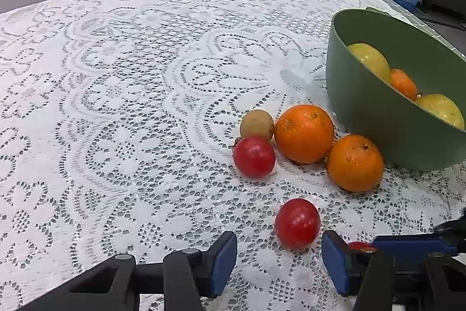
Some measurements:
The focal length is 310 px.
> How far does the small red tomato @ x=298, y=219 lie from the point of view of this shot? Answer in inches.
7.1
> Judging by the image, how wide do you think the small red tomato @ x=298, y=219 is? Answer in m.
0.029
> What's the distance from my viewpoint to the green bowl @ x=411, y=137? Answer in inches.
8.5
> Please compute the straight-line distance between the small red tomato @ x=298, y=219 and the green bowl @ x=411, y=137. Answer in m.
0.107
